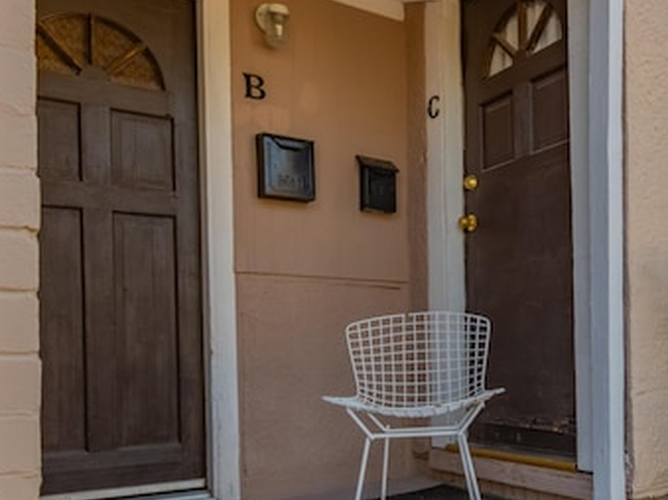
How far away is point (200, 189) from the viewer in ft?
9.68

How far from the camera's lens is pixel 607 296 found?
7.36 feet

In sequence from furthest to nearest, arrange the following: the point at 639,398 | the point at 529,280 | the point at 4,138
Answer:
the point at 529,280, the point at 639,398, the point at 4,138

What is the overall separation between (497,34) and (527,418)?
1.69 metres

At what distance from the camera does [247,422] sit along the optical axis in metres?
2.89

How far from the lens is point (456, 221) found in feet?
10.4

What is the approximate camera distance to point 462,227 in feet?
10.4

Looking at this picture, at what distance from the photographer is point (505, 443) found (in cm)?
284

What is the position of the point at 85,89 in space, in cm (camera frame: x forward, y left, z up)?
(282, 90, 59)

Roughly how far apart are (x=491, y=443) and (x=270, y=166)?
1.51m

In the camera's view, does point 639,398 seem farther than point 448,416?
No

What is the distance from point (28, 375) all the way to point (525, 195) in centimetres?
204

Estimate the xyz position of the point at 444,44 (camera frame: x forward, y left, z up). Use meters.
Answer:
(3.28, -0.52, 0.96)

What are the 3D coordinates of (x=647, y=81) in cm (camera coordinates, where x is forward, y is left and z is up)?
(237, -111, 60)

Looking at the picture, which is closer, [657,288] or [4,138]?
[4,138]

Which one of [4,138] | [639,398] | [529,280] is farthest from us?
[529,280]

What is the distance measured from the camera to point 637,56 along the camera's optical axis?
2354 millimetres

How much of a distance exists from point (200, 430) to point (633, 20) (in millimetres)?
2253

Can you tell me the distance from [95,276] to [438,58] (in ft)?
5.81

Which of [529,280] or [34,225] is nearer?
[34,225]

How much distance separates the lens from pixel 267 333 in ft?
9.77

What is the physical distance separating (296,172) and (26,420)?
1.85 metres

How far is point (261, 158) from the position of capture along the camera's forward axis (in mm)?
3008
